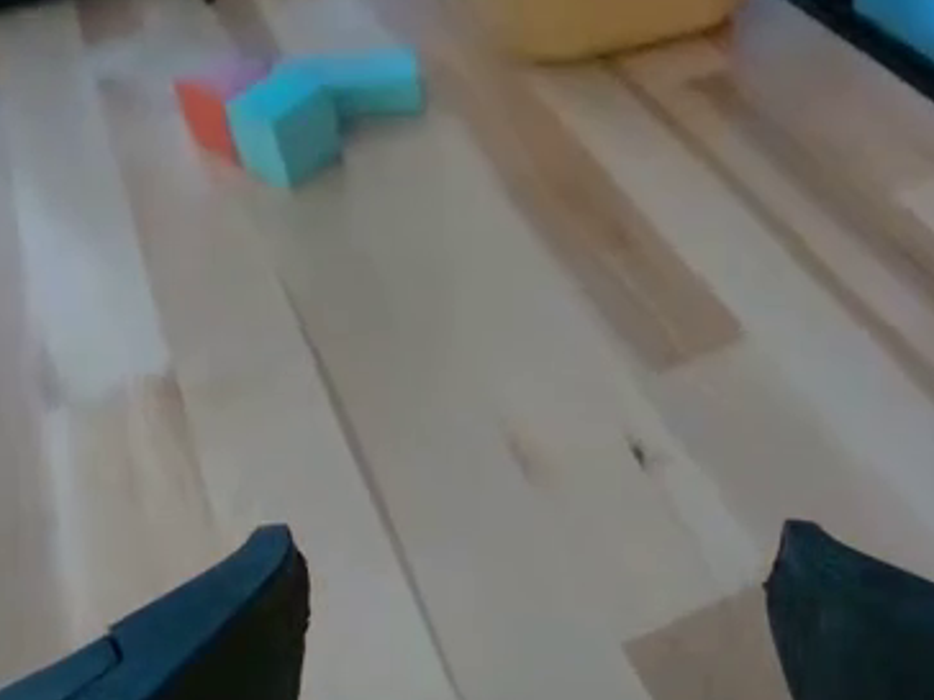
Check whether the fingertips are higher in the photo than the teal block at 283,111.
Nope.

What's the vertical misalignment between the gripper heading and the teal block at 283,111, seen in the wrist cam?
0.060 m up.

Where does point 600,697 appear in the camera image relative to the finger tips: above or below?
Below.

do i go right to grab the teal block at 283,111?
Nope.

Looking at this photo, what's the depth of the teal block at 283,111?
Approx. 0.314 m.

